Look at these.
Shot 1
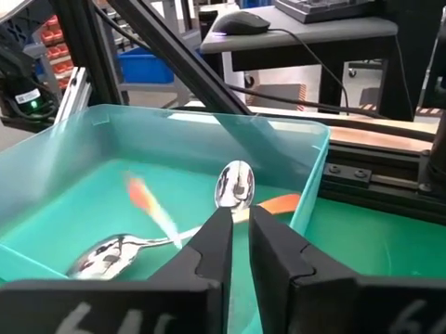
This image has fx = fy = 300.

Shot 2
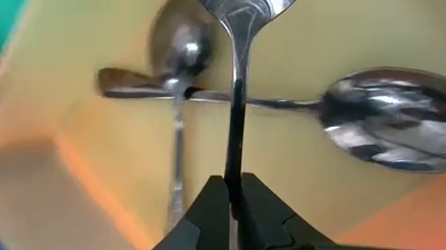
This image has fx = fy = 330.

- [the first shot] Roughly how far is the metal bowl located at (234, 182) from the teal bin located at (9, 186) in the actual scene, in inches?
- Close to 7.8 inches.
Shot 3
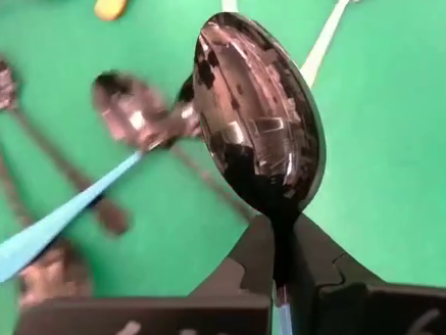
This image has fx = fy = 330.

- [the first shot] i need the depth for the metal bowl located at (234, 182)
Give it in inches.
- 9.7 inches, roughly.
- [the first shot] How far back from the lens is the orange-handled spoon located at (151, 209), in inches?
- That's 10.6 inches.
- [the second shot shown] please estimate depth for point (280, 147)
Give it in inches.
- It's 7.2 inches away.
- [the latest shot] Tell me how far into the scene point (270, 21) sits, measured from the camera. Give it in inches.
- It's roughly 9.0 inches from the lens.
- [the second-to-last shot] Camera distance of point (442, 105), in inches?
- Close to 5.5 inches.
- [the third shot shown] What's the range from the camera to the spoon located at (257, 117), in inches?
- 3.5 inches.
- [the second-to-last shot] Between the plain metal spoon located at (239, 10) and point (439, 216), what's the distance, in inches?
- Around 5.3 inches, point to point.
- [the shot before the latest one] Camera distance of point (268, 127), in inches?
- About 7.2 inches from the camera.
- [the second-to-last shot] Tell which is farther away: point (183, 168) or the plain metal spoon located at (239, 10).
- It's point (183, 168).
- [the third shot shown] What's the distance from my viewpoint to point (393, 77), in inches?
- Somewhere near 8.4 inches.
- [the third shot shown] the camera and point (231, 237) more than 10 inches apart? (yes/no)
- no
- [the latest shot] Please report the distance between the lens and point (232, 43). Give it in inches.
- The camera is 3.7 inches from point (232, 43).
